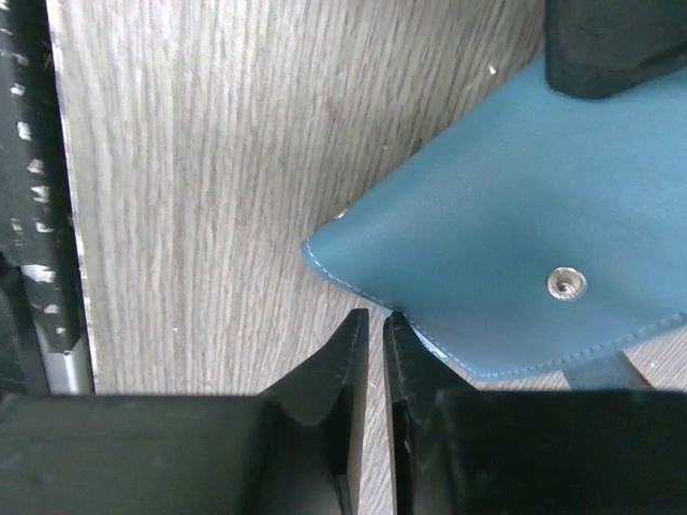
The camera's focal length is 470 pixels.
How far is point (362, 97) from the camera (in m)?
0.122
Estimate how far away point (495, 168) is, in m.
0.107
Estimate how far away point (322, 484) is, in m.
0.062
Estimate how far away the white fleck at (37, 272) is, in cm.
15.2
